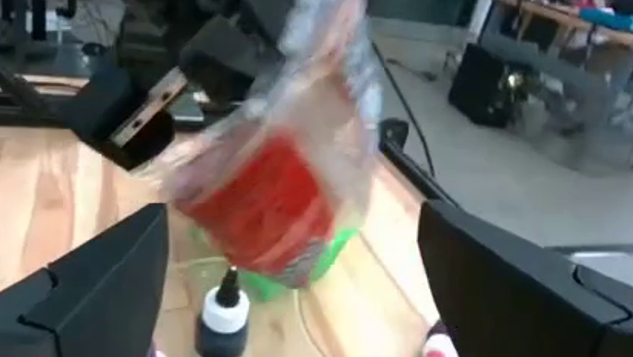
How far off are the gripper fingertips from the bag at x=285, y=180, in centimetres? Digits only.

5.3

